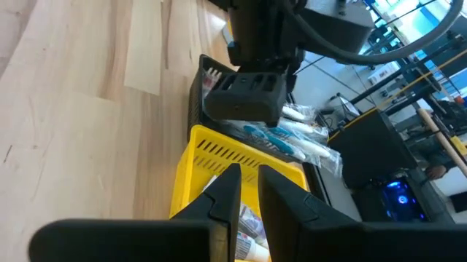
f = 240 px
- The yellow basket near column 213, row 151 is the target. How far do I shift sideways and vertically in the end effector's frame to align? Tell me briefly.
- The gripper should go 3.0 centimeters left and 4.9 centimeters down.
